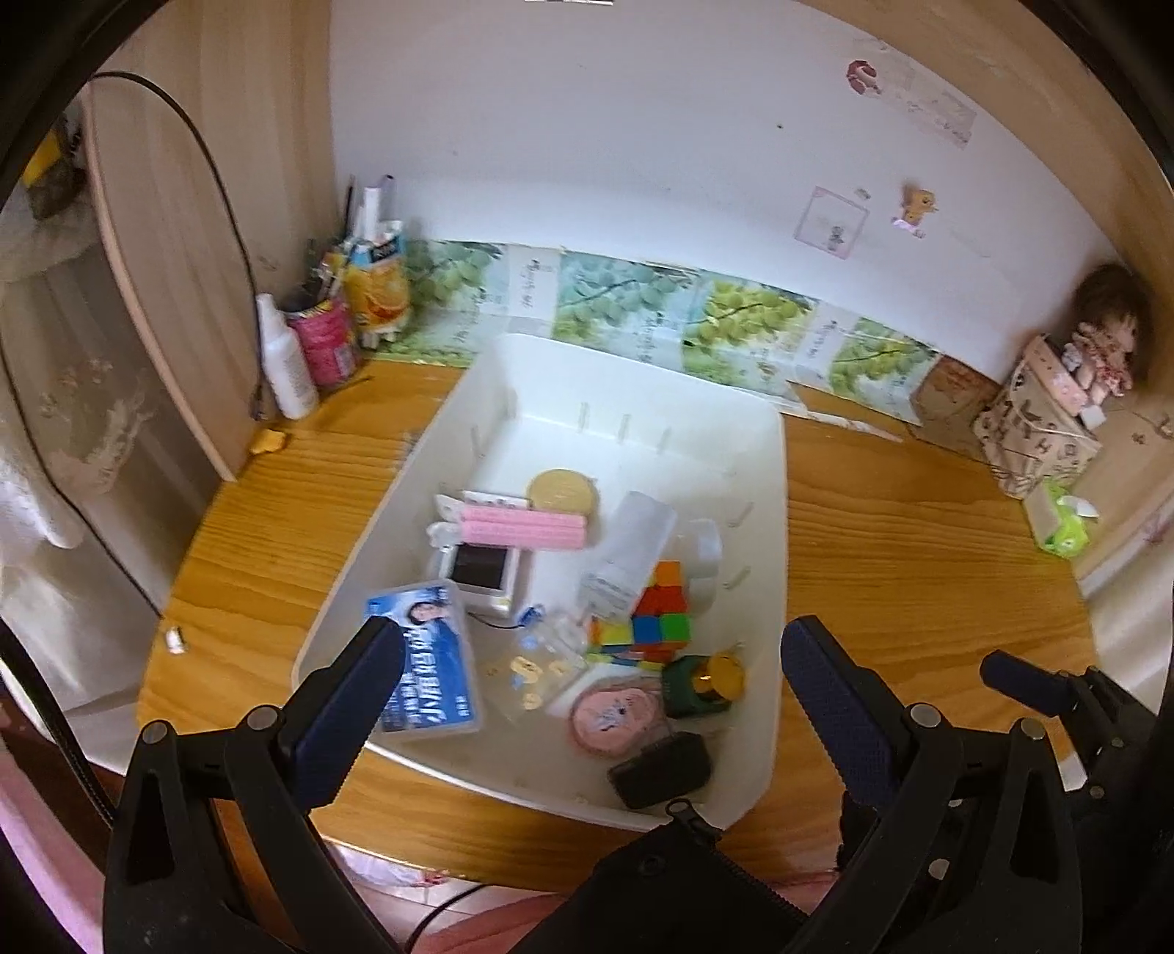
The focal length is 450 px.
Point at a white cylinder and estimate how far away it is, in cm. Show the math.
Location: (632, 547)
Opposite edges: (597, 544), (651, 573)
Span in the image = √((651 − 597)² + (573 − 544)²) = 61 px
Actual span ≈ 3.1 cm
Depth = focal length × actual span / span in the image = 450 × 3.1 / 61 = 22.9 cm
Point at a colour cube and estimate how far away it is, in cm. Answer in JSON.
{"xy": [657, 624], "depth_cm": 25.5}
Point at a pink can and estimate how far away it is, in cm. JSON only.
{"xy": [323, 342], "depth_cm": 37.1}
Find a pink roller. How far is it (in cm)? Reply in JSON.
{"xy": [525, 529], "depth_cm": 30.0}
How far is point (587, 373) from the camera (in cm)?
36.4
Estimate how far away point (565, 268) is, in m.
0.462
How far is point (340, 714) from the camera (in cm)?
7.1
